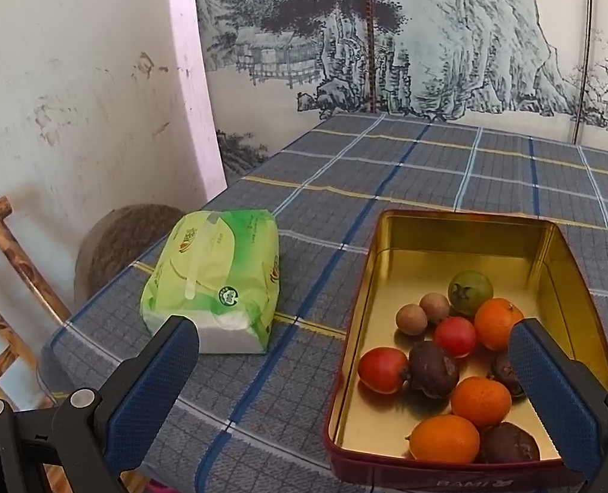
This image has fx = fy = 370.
which is nearer, the painted screen seen at (471, 16) or the green fruit seen at (469, 290) The green fruit.
Is the green tissue pack seen at (213, 279) in excess of 0.19 metres from the lens? Yes.
how much behind the spot at pixel (85, 406) is the red tin tray seen at (462, 225)
Use metres. Approximately 0.26 metres.
The round brown stool seen at (124, 237) is how far from the camera? Use metres. Approximately 0.84 metres.
Camera distance of the spot at pixel (344, 358)? Use metres. Approximately 0.21 metres.
Report the depth value at the spot at pixel (353, 75). Use metres. Approximately 0.79 metres.
How far away does the spot at pixel (166, 311) sit from the point where this was shot? Use metres. Approximately 0.26 metres.
